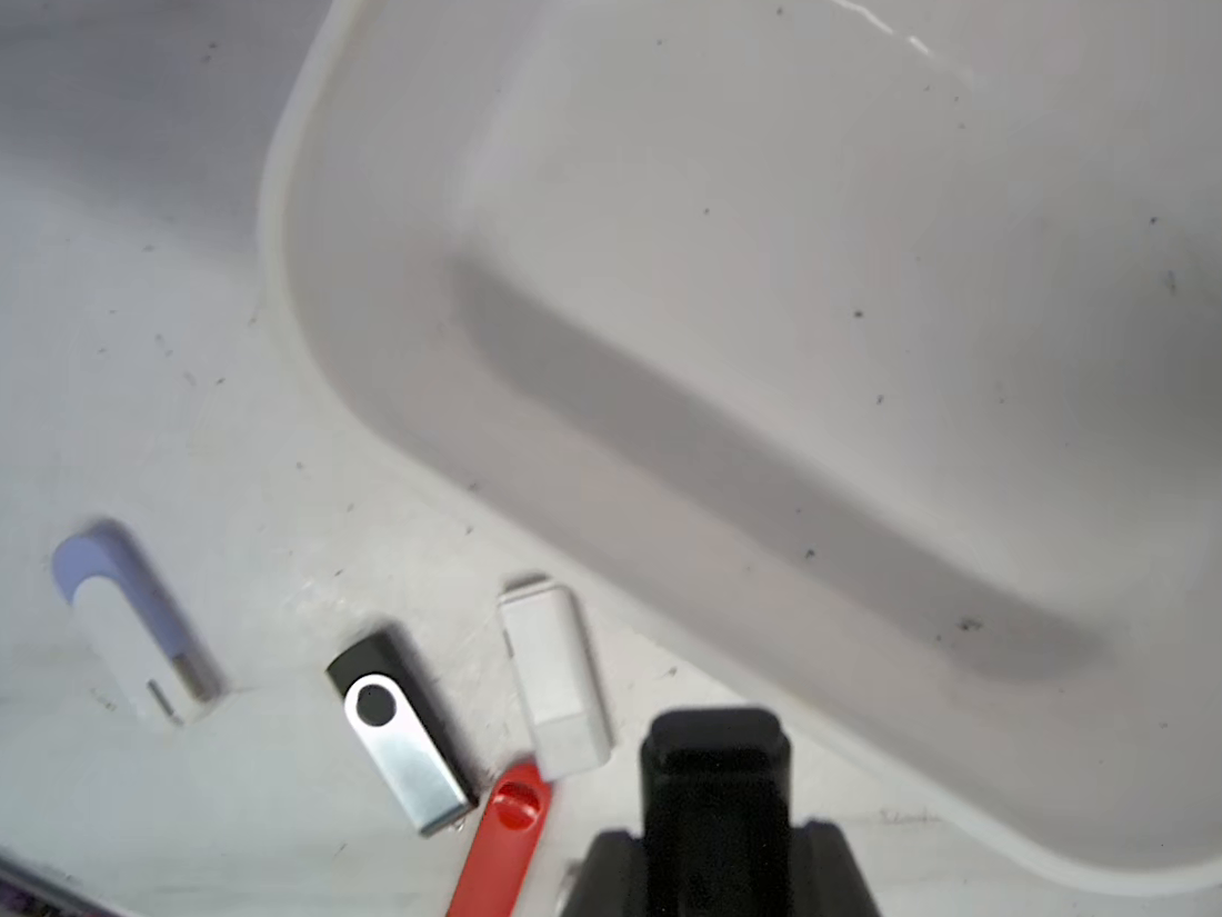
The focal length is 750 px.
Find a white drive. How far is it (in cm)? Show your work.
Position in the image: (556, 675)
Edge pixels: (532, 579), (584, 772)
Apparent span = √((584 - 532)² + (772 - 579)²) = 200 px
Real span ≈ 5.3 cm
Distance = focal length · real span / apparent span = 750 · 5.3 / 200 = 19.9 cm
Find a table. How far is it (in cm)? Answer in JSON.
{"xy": [1, 252], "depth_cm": 21.3}
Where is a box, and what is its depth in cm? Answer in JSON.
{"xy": [302, 172], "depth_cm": 15.9}
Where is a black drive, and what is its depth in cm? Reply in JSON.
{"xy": [712, 760], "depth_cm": 8.3}
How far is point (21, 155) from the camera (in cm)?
21.1
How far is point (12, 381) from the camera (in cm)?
21.5
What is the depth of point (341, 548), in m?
0.22
